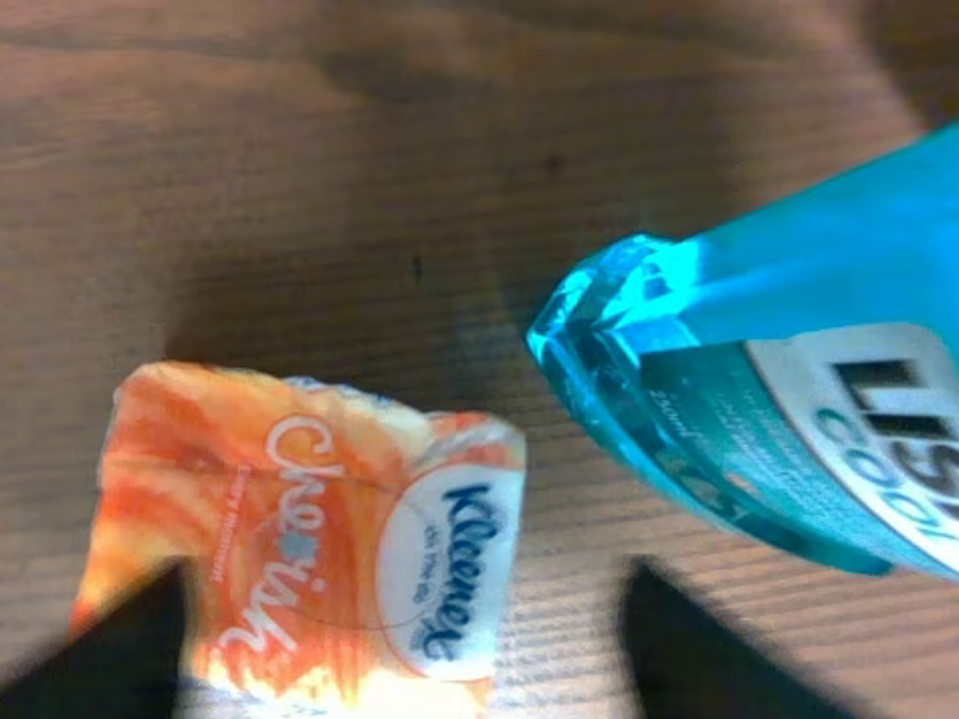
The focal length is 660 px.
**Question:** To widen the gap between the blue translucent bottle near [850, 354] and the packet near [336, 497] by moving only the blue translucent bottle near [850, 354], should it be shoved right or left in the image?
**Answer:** right

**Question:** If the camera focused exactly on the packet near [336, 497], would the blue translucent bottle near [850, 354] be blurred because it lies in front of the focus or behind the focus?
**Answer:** in front of the focus

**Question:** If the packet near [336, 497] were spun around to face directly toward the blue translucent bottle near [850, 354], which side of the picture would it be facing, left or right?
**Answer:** right

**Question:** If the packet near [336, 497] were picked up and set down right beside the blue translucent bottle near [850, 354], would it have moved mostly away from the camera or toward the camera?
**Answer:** toward the camera

